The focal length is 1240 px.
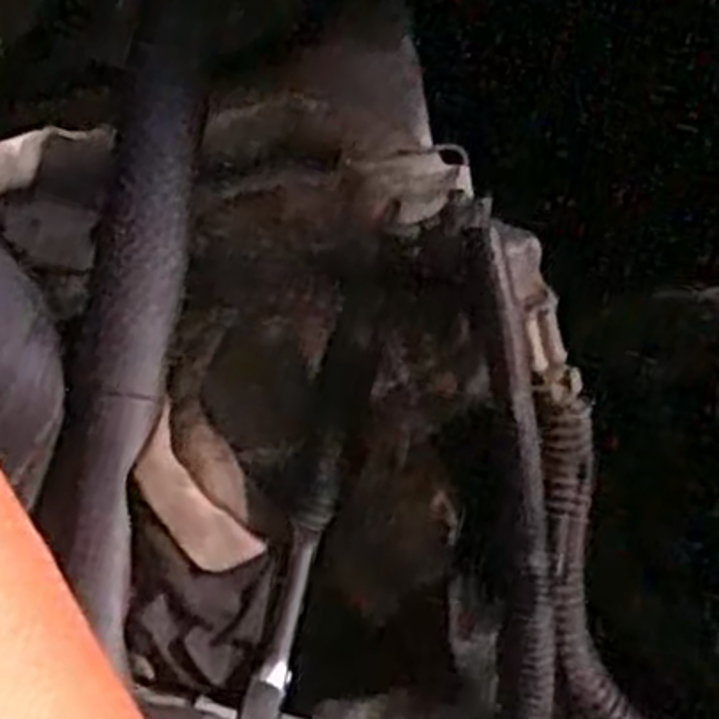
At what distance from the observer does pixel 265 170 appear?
42.1 centimetres

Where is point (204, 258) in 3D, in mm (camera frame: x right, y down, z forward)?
(-51, -34, 407)

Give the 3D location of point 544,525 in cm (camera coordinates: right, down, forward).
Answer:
(5.0, 4.4, 35.0)

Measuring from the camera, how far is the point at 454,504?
1.199 ft

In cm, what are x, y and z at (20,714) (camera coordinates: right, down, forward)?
(-4.5, 4.6, 17.0)

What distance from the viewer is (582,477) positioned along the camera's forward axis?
0.358m

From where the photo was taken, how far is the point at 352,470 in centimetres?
37.4

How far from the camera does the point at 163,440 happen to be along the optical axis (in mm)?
378

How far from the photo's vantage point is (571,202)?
455mm

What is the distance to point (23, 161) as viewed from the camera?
403 millimetres

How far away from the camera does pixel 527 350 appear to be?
0.344 metres

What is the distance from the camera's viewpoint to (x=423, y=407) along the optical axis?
37.4 cm
